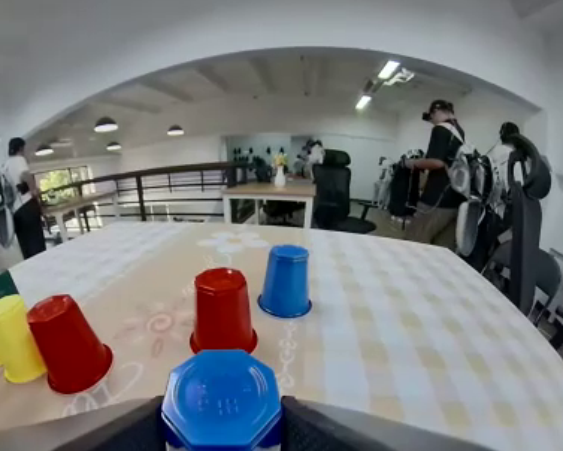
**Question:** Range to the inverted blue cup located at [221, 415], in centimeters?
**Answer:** 5.8 cm

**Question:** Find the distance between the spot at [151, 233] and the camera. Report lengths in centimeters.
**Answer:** 60.1 cm

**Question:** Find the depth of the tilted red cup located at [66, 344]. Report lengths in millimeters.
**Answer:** 110 mm

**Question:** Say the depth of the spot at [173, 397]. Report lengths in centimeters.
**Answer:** 6.1 cm

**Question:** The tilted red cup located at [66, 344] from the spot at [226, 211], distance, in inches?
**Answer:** 73.7 in

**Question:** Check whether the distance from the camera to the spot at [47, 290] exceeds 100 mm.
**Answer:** yes

